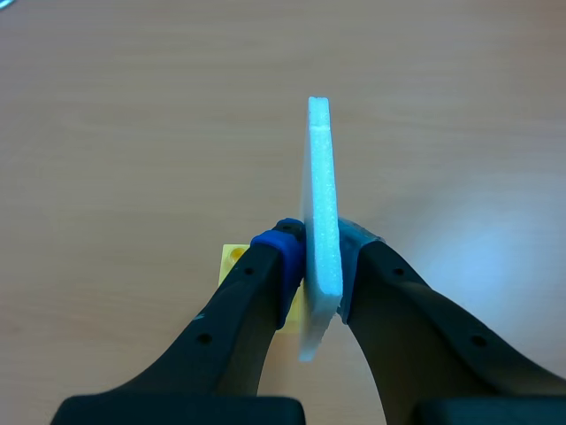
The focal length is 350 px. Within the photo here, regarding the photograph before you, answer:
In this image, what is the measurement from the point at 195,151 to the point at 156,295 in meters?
0.107

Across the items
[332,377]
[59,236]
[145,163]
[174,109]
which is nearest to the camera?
[332,377]

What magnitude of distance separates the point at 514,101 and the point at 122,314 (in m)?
0.309

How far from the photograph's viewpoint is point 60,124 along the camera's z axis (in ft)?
0.899

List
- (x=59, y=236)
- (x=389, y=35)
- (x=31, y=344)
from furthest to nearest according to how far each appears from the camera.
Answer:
(x=389, y=35) → (x=59, y=236) → (x=31, y=344)

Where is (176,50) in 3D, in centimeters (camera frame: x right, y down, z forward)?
(-9.9, -15.2, 31.2)

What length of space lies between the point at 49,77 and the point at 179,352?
1.111 feet

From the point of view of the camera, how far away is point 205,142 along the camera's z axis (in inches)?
10.09

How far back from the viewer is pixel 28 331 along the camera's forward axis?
19.9 cm

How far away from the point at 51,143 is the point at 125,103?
6.4 centimetres

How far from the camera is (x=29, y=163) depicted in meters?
0.257

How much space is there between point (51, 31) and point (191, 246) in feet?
0.949

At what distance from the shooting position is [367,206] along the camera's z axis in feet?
0.730

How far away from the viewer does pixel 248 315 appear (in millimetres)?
79

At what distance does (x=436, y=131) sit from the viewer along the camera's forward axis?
250 mm

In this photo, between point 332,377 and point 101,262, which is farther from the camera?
point 101,262

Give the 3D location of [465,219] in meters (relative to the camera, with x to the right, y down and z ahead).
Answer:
(0.112, 0.000, 0.215)

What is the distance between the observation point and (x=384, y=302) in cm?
9.1

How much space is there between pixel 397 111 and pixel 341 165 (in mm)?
67

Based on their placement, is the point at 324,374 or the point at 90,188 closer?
the point at 324,374

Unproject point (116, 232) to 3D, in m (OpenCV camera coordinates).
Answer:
(-0.110, 0.009, 0.224)

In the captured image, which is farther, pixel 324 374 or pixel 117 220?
pixel 117 220

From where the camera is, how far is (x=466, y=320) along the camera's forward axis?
0.239ft
